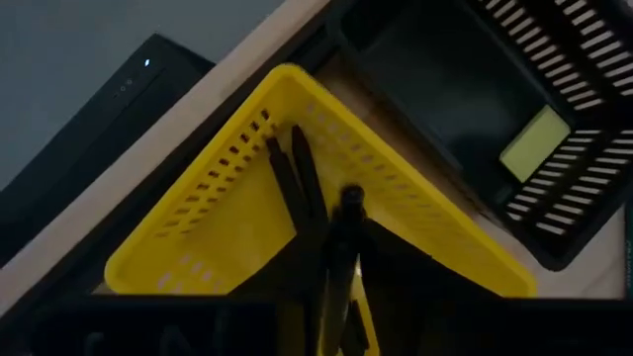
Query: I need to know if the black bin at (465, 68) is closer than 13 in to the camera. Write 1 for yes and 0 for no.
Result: 1
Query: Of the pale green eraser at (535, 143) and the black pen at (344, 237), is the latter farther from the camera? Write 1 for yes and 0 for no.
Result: 0
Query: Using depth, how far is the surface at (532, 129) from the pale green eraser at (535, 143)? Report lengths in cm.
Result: 0.9 cm
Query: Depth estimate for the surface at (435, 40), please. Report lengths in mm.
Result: 187 mm
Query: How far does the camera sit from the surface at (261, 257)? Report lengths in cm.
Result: 17.6 cm
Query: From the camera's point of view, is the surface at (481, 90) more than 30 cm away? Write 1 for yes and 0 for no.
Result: 0
